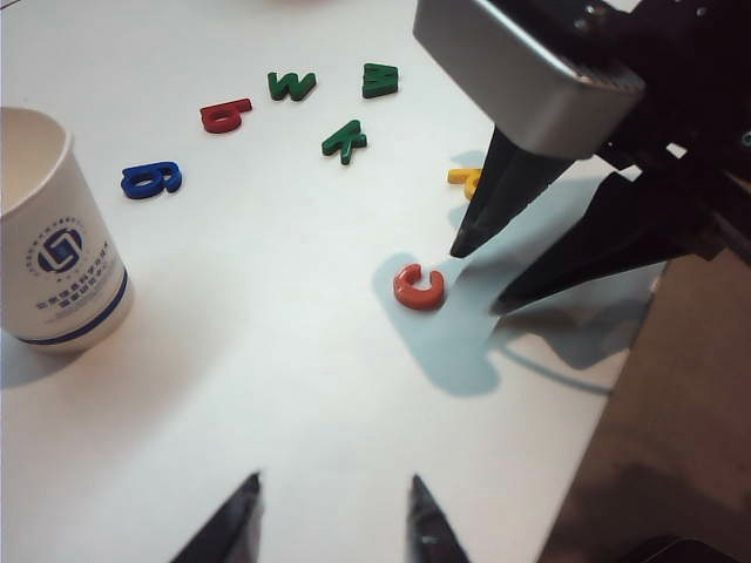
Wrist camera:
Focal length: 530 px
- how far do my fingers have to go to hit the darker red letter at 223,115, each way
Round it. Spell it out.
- Left ten centimetres; up one centimetre; forward twenty-eight centimetres
